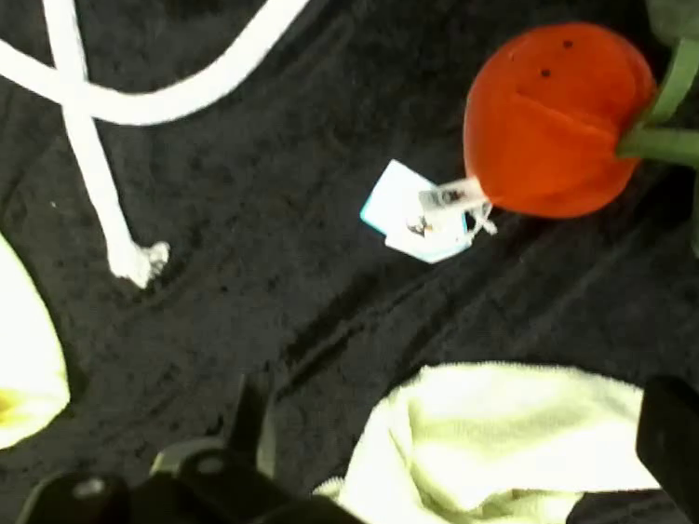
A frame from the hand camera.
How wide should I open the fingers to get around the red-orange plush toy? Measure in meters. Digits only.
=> 0.061
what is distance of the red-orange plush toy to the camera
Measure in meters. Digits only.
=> 0.250
